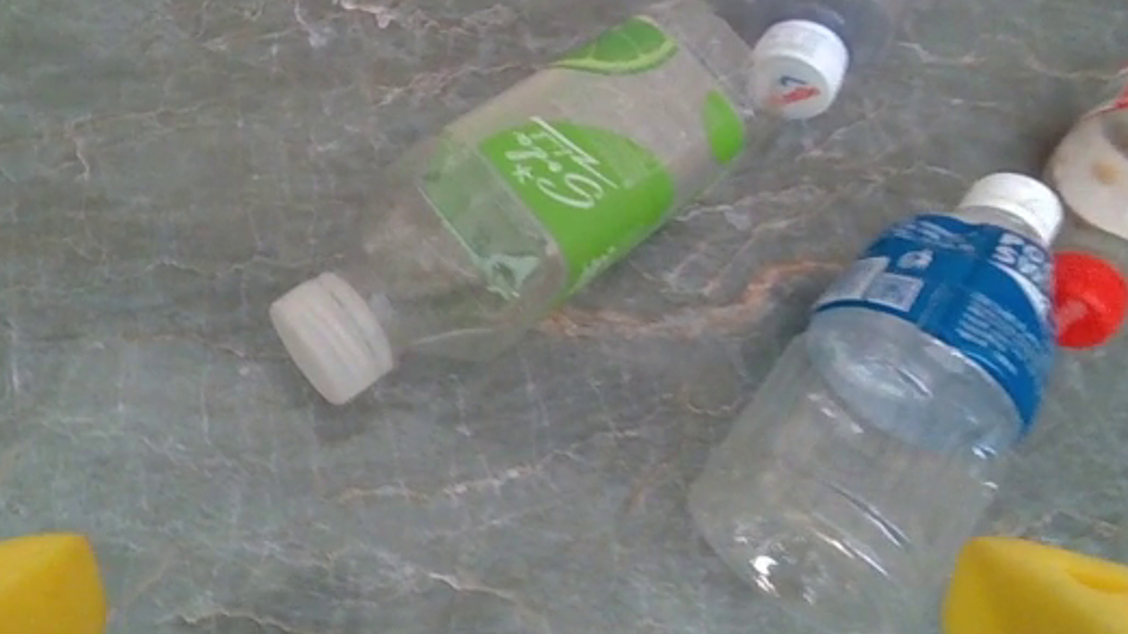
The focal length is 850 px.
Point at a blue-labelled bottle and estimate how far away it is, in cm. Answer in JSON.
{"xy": [901, 390], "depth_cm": 22.6}
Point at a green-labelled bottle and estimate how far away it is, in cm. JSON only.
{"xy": [522, 206], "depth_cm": 22.0}
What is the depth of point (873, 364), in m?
0.229
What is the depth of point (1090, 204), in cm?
31.1
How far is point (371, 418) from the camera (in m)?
0.247
